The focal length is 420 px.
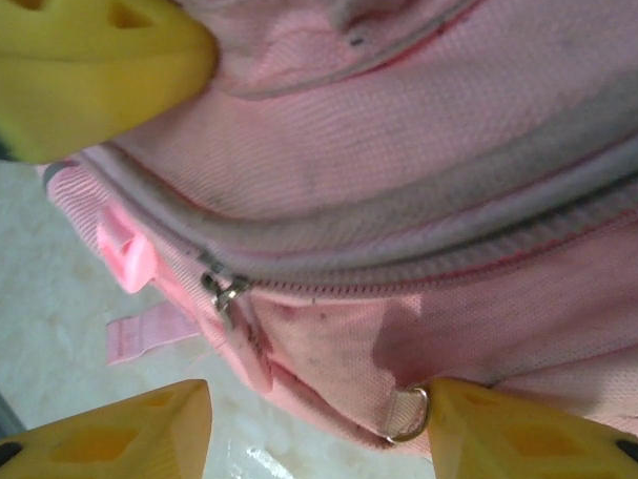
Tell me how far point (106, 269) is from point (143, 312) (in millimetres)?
52

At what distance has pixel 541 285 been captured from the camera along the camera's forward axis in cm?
7.3

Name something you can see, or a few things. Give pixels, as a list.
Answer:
- metal ring (410, 413)

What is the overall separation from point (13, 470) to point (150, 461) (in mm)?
18

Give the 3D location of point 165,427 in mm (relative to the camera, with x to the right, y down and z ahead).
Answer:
(-26, 32, 68)

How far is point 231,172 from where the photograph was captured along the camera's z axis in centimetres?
8.0

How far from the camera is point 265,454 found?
0.611 ft

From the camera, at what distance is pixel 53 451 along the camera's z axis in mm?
62

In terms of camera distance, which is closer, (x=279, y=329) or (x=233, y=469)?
(x=279, y=329)

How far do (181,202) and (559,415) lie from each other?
0.269 feet

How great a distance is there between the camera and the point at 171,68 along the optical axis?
0.07m

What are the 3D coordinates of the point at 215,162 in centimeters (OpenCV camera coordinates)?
(-2.0, -1.5, 8.2)

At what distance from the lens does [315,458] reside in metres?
0.18

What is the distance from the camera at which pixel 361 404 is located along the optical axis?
90 mm

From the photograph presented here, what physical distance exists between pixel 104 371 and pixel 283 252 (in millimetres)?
221

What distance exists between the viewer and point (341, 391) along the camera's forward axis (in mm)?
90

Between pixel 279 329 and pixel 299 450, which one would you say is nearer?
pixel 279 329

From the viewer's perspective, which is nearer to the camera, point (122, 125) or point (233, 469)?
point (122, 125)
